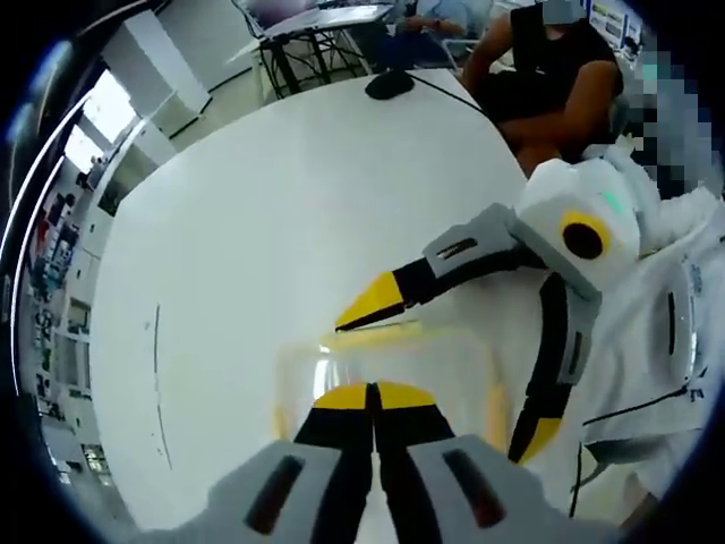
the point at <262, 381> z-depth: 7.9 inches
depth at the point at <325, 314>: 8.4 inches
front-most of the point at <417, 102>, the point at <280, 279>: the point at <280, 279>
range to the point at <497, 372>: 6.6 inches
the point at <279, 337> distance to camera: 8.4 inches
